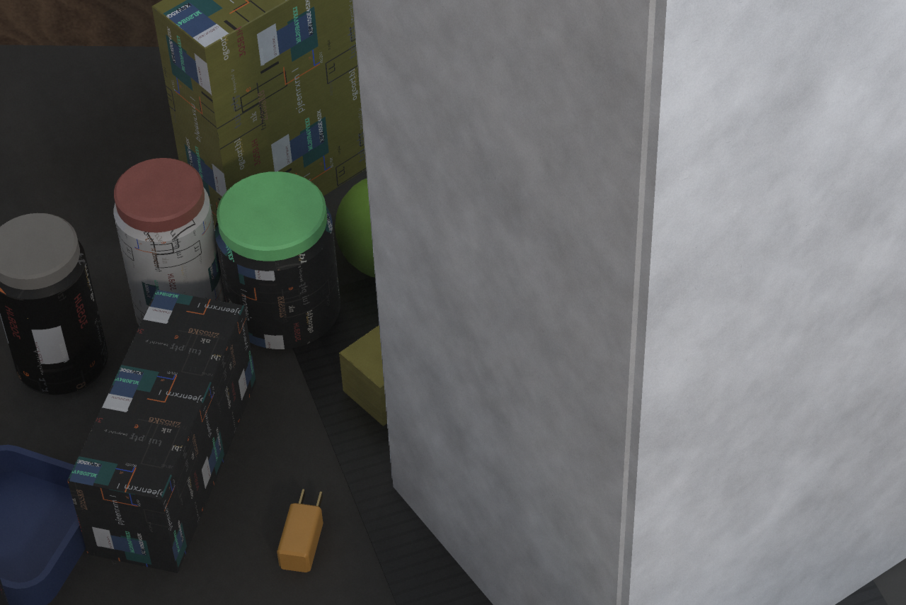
- sensor-to-charger at (300, 535) distance: 1.46 m.
- pixel (723, 542) vs the jar at (166, 232) farther: The jar at (166, 232).
- the box at (262, 89) z distance from camera: 1.58 m.
- line length the box at (262, 89) to pixel (161, 500): 0.34 m.
- range the jar at (166, 232) to the charger at (300, 535): 0.24 m.
- pixel (8, 193) depth estimate: 1.72 m.
- pixel (864, 404) range from camera: 1.26 m.
- real distance pixel (8, 193) to pixel (723, 542): 0.73 m.
